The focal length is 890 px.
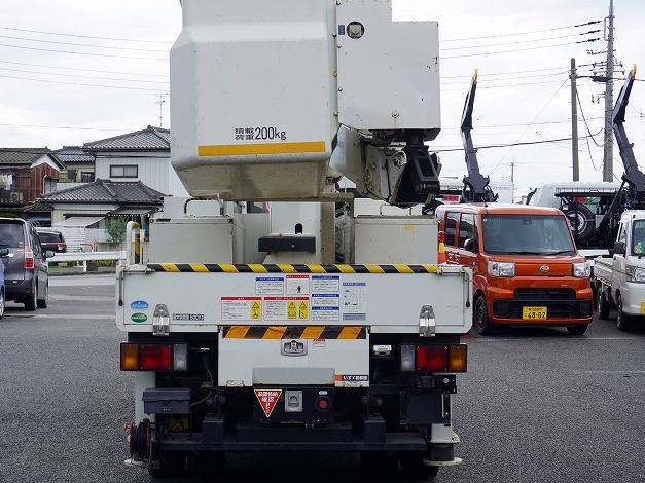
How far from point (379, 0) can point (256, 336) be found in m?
2.21

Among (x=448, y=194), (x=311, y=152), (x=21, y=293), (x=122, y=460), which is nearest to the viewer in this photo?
(x=311, y=152)

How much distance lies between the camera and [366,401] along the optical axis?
540cm

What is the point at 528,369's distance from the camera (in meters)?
11.3

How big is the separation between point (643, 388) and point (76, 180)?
5542 cm

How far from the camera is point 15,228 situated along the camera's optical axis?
19.8 m

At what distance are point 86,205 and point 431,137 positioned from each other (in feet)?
158

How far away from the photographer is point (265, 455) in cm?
698

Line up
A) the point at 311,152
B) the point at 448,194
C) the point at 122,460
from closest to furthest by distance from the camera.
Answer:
the point at 311,152, the point at 122,460, the point at 448,194

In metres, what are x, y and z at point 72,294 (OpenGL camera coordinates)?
(-7.17, -1.52, -25.28)

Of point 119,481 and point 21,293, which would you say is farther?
point 21,293

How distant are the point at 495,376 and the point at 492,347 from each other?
2788 millimetres

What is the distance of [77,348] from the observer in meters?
12.8

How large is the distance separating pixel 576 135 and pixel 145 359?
36.8 m

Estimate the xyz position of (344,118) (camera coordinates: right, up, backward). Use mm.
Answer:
(133, 757, -5453)

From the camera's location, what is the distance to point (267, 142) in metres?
5.22

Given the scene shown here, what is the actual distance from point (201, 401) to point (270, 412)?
0.46 meters

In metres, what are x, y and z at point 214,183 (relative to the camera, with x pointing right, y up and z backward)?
(-0.70, 0.38, -5.71)

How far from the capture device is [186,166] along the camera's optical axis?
211 inches

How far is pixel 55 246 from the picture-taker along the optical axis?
40.0 meters

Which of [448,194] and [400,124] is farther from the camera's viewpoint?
[448,194]

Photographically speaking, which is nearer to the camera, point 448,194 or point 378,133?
point 378,133

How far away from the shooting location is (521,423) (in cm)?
805
